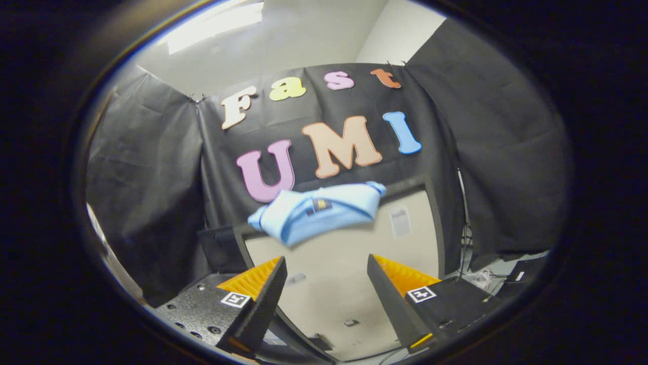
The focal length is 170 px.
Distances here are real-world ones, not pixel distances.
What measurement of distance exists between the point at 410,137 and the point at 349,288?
877 millimetres

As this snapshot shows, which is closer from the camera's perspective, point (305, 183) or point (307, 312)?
point (307, 312)

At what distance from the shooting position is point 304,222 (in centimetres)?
22.8

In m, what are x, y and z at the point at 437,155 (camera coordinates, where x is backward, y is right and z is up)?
(-0.797, 0.630, 0.221)

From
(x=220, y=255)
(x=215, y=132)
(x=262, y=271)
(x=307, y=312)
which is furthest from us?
(x=215, y=132)

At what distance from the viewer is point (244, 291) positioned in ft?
0.246

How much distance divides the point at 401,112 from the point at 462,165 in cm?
58.6

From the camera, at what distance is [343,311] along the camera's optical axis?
0.723 feet

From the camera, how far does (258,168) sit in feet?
2.432

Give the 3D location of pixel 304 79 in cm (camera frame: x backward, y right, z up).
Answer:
(-78.6, -14.7, 75.5)

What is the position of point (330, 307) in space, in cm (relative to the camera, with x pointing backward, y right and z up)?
(-22.1, 0.4, -23.9)

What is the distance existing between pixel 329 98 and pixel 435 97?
866 millimetres

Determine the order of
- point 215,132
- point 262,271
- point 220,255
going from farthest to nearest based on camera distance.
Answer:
point 215,132
point 220,255
point 262,271

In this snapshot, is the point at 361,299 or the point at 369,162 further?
the point at 369,162

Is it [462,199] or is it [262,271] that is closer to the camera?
[262,271]

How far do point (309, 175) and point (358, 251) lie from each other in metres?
0.547

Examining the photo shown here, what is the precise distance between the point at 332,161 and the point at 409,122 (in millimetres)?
545

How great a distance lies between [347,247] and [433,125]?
1021mm

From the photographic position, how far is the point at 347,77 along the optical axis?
809 mm

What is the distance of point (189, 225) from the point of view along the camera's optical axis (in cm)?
54.9

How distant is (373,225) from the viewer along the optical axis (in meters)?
0.244

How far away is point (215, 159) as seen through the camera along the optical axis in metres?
0.706

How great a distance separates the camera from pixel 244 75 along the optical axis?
2.577ft
